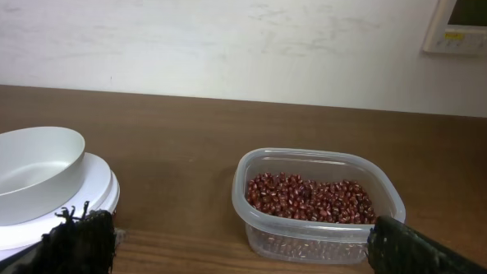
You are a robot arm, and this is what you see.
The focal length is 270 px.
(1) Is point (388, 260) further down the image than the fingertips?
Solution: yes
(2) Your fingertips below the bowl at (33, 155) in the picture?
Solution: yes
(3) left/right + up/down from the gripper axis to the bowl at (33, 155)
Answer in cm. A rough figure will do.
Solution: 25cm left; 9cm down
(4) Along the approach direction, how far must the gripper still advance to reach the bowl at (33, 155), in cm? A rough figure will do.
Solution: 20cm
